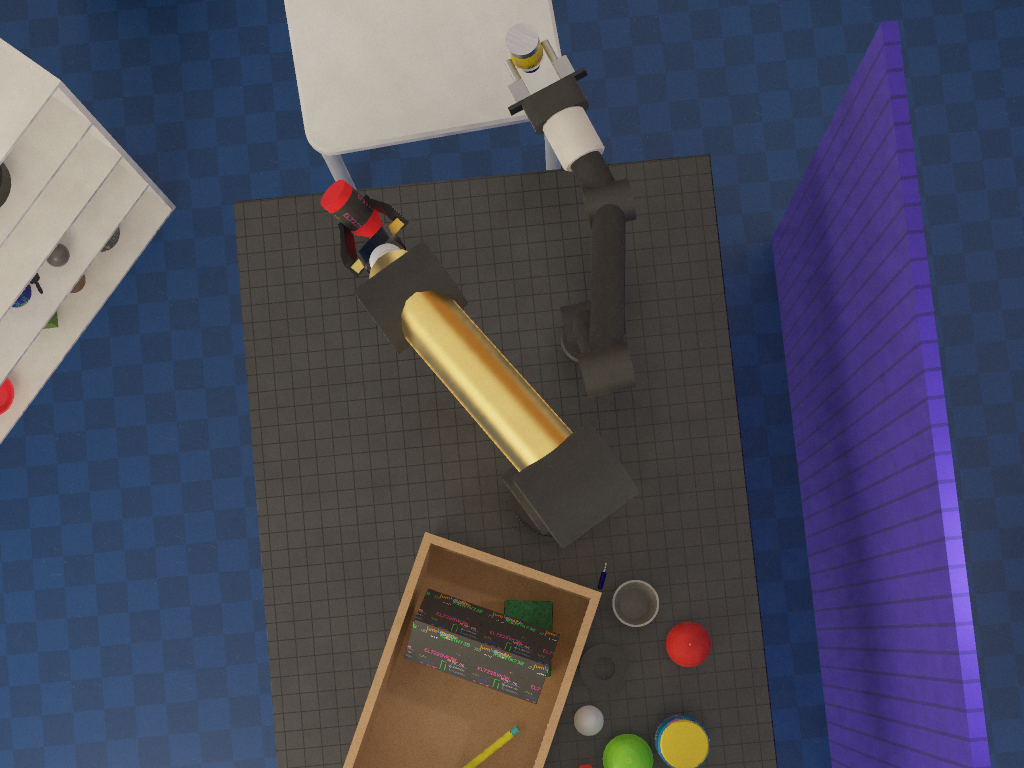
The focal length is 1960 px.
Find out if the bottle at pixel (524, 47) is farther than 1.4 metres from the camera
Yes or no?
Yes
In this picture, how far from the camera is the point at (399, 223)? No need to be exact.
Approximately 2.6 metres
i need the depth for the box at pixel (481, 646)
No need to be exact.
Approximately 2.7 metres
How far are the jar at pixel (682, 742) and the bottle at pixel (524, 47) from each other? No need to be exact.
Approximately 1.0 metres
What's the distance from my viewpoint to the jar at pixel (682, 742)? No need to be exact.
Approximately 2.7 metres
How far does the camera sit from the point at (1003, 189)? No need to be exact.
Approximately 3.7 metres
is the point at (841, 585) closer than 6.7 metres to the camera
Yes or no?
Yes
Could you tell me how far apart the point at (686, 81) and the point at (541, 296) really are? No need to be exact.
Approximately 1.0 metres
